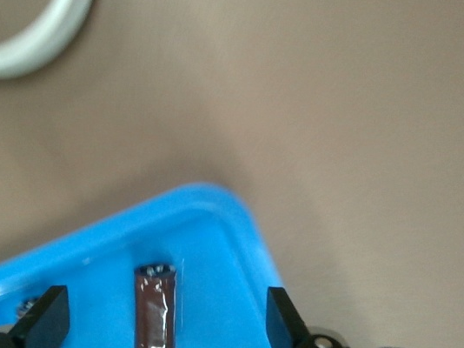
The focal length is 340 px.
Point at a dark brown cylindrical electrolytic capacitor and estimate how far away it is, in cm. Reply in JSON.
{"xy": [154, 324], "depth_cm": 21.6}
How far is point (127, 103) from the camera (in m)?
0.239
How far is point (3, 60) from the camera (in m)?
0.229
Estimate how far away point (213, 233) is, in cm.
23.2
